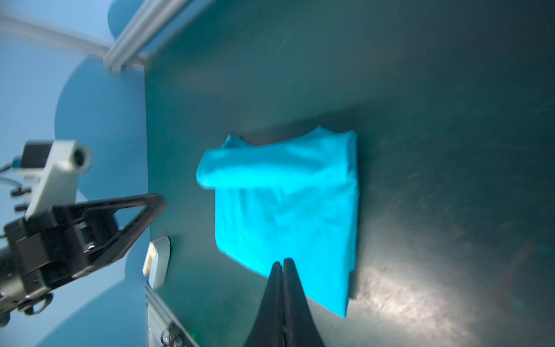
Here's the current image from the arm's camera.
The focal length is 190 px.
Guess how far the point at [410, 208] is from the lens. (Unit: millimeters)
186 mm

What's the as-the-crow-flies distance from the point at [234, 119] to the point at [356, 29]? (Unit: millimeters)
220 mm

How far is the point at [225, 240] from me, looking through this camera? (Unit: millimeters)
310 mm

Measure the straight-line distance from the point at [225, 240] to the point at [410, 208]. (Unit: millimeters)
256 mm

